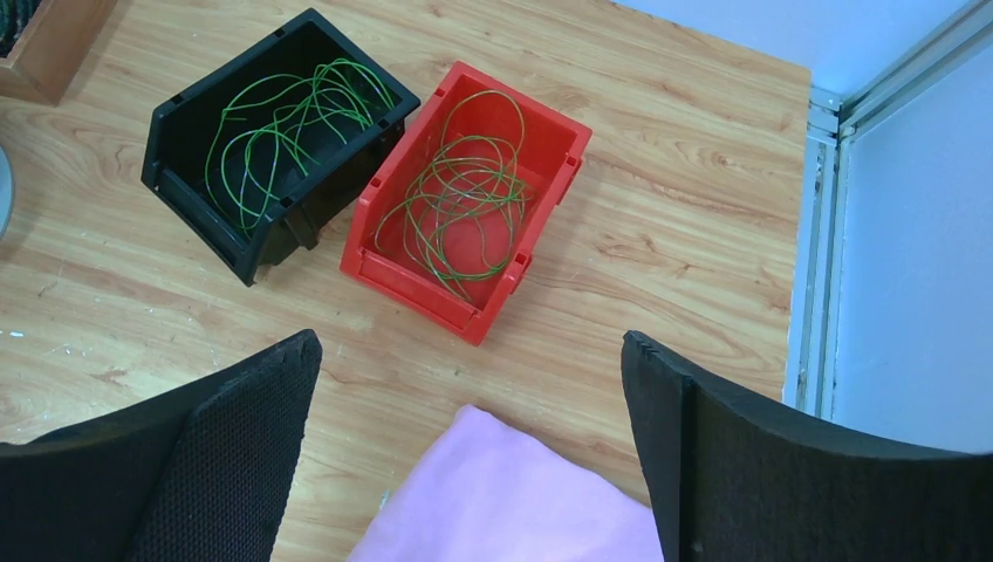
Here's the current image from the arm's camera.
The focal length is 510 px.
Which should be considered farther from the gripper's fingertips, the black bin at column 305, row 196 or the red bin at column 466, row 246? the red bin
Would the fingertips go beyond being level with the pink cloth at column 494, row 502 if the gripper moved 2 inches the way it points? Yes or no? yes
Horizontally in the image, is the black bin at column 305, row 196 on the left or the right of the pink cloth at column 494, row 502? left
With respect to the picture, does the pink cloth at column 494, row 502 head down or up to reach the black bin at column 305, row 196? up
